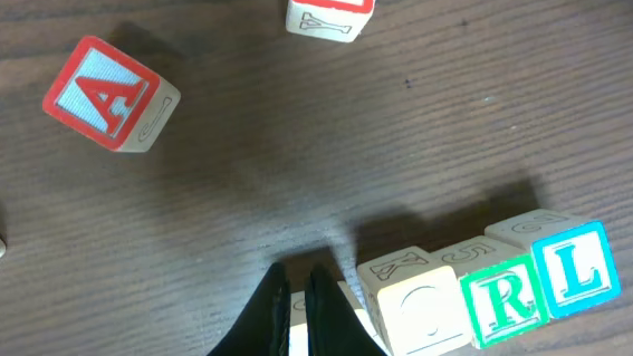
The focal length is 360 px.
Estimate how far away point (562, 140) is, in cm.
16.6
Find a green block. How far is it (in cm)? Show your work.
Pixel: (501, 289)
Edge pixels: (469, 313), (541, 288)
Size in the image = √((541 - 469)² + (313 - 288)²) = 76 px
Real size ≈ 2.9 cm
Distance = focal length · real size / size in the image = 360 · 2.9 / 76 = 13.7 cm
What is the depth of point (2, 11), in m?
0.145
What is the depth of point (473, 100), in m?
0.162
